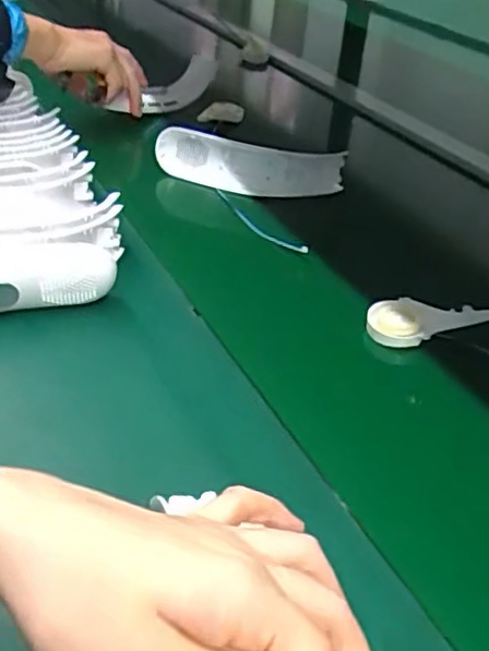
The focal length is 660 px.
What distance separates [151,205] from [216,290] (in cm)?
19.6

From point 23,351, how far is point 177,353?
108 millimetres

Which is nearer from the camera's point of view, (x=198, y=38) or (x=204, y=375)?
(x=204, y=375)

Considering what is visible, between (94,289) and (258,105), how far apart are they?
735 millimetres

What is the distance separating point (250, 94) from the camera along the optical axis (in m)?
1.12

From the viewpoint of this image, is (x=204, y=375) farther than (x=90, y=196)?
No

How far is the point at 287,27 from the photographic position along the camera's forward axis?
160.2cm

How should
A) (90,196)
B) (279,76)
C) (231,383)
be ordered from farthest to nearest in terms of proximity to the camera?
(279,76) → (90,196) → (231,383)

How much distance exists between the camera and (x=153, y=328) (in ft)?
1.61

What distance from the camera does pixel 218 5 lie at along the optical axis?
205.5cm

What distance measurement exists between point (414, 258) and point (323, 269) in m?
0.54

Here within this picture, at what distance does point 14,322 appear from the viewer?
0.48 meters

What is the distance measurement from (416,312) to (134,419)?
0.22 meters

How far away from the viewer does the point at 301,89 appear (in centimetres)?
102.5

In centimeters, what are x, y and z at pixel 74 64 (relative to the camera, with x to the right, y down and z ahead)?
(-19.5, -29.8, 72.8)

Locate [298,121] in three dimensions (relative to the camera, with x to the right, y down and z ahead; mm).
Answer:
(90, -340, 1071)

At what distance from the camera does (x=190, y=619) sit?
0.22 meters

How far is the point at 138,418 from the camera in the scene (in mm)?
433

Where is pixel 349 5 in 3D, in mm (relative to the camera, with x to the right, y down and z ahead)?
(254, -769, 1513)

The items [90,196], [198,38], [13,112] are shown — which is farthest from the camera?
[198,38]

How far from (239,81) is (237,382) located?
2.667 feet

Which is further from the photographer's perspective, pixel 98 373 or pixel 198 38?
pixel 198 38

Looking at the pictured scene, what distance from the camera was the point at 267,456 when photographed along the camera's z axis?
0.41m
